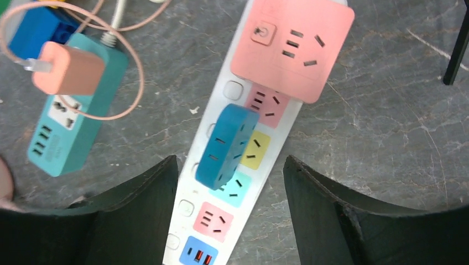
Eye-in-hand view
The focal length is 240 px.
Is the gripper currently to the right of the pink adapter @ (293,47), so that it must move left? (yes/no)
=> No.
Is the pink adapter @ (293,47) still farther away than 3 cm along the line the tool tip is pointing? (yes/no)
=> Yes.
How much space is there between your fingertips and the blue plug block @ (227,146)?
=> Approximately 15 mm.
